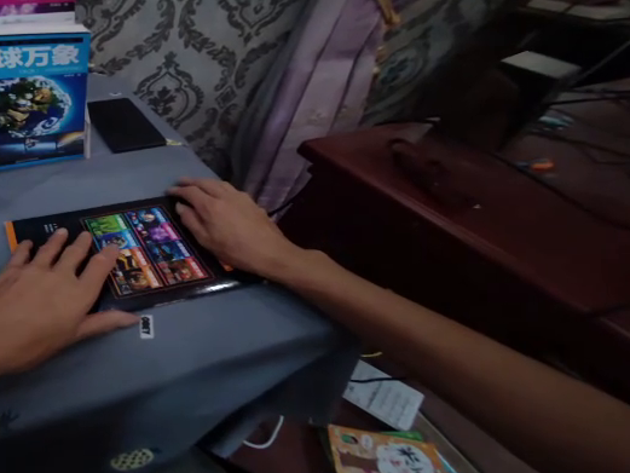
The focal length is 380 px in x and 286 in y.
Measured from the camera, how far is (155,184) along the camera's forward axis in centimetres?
40.6

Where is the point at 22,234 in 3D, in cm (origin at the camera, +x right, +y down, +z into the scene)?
(-24.5, 0.7, 29.2)

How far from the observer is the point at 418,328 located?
34.6cm

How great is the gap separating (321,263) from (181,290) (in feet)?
0.378

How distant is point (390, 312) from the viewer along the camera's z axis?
0.348 m

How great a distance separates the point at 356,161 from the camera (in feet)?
1.791

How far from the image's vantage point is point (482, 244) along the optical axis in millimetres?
506

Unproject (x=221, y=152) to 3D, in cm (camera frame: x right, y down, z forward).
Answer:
(-21.6, -30.6, 109.7)

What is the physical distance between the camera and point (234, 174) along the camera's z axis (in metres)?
1.175

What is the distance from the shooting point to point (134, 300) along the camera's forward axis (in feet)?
0.991

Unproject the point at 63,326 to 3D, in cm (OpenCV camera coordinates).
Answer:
(-14.7, 8.5, 22.3)

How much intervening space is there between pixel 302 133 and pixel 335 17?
318mm

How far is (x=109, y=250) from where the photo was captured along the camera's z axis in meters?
0.284

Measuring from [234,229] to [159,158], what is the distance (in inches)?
6.99

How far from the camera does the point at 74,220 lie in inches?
12.99
